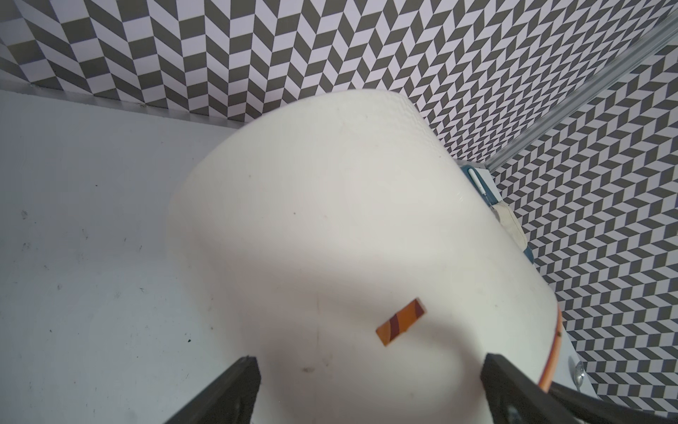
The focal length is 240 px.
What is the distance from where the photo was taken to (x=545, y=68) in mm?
494

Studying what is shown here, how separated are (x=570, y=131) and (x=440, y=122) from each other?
36.7 cm

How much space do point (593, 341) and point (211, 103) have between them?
3.247 feet

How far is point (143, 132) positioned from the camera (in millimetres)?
319

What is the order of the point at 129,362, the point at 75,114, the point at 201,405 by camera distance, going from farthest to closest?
the point at 75,114 > the point at 129,362 > the point at 201,405

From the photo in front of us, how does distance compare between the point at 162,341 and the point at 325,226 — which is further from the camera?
the point at 162,341

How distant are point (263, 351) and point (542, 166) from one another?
0.835 metres

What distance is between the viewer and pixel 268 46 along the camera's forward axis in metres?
0.322

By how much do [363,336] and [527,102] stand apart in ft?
2.305

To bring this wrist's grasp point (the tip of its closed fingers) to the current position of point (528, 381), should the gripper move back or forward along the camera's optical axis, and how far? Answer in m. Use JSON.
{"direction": "back", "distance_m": 0.022}

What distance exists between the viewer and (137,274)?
0.250m

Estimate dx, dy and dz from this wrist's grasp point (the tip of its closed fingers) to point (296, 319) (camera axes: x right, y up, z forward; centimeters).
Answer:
(-2.6, 0.8, 1.6)

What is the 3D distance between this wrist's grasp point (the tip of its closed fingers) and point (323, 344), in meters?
0.017

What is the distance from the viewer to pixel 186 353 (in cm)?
24.3

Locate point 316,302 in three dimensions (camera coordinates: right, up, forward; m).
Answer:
(-0.016, -0.035, 0.110)

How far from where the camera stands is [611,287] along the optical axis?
576mm

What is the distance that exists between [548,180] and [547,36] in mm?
370

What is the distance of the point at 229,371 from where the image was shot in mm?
80

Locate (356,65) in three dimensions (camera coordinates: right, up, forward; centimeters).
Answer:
(0.6, 23.8, 38.5)

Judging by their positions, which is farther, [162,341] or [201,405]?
[162,341]

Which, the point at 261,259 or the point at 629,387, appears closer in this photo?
the point at 261,259

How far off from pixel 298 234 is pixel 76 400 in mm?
260

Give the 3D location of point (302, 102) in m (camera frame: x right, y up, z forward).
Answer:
(-0.027, 0.061, 0.128)

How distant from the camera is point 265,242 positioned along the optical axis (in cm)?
11.9

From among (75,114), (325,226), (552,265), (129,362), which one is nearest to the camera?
(325,226)

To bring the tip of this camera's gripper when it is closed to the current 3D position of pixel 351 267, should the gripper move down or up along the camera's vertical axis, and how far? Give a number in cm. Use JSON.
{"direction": "up", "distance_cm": 3.0}

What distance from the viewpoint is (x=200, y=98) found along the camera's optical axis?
35.5 cm
